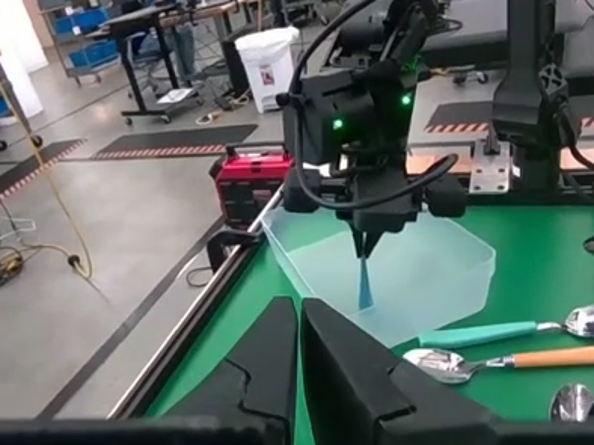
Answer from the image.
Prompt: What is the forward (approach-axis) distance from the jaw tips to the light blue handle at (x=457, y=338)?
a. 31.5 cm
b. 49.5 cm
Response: a. 31.5 cm

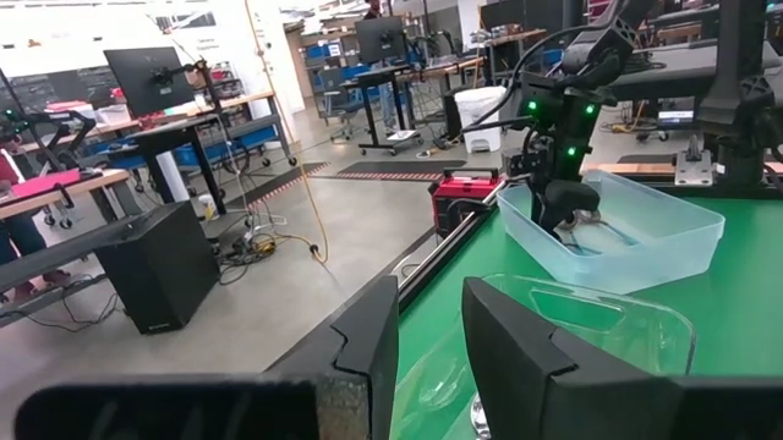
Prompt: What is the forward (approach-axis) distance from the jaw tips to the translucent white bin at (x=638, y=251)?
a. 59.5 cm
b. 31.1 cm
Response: b. 31.1 cm

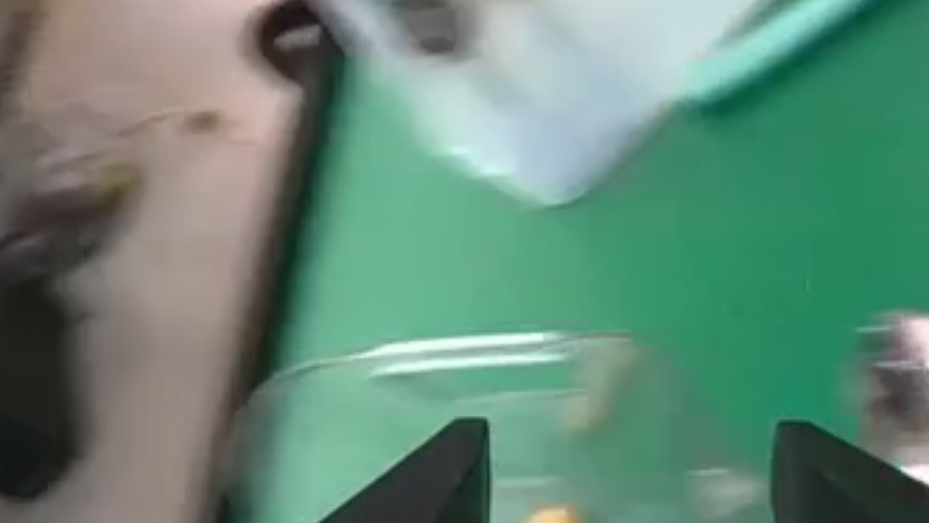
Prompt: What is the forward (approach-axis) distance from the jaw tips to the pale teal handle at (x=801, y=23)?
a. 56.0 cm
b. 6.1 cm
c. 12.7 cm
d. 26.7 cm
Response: d. 26.7 cm

